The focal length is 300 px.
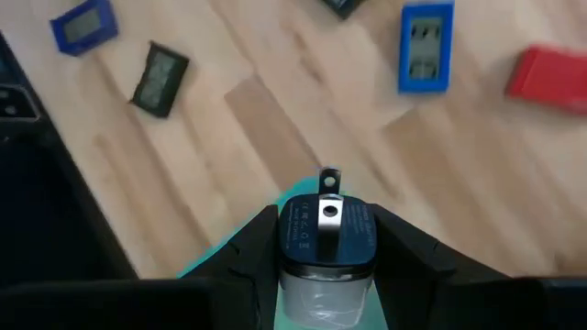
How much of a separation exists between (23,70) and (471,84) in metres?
0.450

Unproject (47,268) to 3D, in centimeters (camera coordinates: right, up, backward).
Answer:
(-26.0, -10.7, -30.3)

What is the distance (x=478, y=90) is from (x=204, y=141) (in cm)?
23.1

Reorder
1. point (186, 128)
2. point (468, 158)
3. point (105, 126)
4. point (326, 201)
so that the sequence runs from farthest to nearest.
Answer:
point (105, 126)
point (186, 128)
point (468, 158)
point (326, 201)

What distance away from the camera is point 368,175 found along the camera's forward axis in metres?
0.243

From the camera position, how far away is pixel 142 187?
0.301 metres

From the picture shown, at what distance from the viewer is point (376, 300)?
0.823ft

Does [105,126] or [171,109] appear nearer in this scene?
[171,109]

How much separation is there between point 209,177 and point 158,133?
0.070 m

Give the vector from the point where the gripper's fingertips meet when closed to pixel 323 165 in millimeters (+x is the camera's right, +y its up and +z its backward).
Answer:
(9, 18, -143)

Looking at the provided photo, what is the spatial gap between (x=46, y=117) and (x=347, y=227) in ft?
1.233

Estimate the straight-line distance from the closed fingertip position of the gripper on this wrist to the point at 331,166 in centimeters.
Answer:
14.3

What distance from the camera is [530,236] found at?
216mm

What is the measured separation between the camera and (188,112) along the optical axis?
281mm

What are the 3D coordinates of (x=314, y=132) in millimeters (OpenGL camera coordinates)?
(12, 27, -252)

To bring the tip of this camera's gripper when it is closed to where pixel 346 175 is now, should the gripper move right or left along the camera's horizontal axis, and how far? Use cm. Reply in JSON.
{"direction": "right", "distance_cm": 2.8}

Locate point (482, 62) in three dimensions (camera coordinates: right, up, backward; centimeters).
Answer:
(13.3, 7.4, -21.6)

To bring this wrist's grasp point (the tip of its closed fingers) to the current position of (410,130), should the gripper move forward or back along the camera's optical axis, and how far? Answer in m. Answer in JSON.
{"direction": "forward", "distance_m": 0.123}

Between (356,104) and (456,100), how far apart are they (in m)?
0.074

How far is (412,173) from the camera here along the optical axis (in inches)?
9.22

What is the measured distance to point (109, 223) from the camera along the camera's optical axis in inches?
12.40

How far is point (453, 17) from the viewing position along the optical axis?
20.6cm

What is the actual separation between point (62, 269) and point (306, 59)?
1.062ft

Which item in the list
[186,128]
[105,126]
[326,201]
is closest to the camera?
[326,201]

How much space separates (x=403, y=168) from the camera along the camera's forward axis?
0.773 ft

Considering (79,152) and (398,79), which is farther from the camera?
(79,152)
